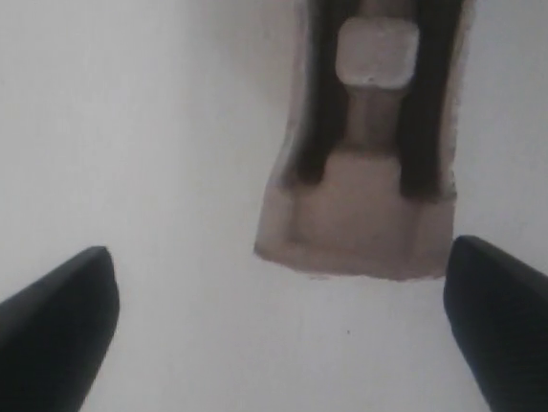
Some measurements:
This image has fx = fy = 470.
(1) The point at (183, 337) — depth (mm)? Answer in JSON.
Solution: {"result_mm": 261}
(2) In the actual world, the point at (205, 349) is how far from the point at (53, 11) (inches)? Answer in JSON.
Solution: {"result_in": 7.7}
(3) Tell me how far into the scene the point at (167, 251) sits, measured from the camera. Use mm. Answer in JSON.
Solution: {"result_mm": 253}
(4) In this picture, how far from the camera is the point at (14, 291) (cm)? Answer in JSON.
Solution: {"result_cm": 28.9}
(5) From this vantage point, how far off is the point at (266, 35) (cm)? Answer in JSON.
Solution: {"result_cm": 21.6}
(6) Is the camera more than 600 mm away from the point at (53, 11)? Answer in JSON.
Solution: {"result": false}
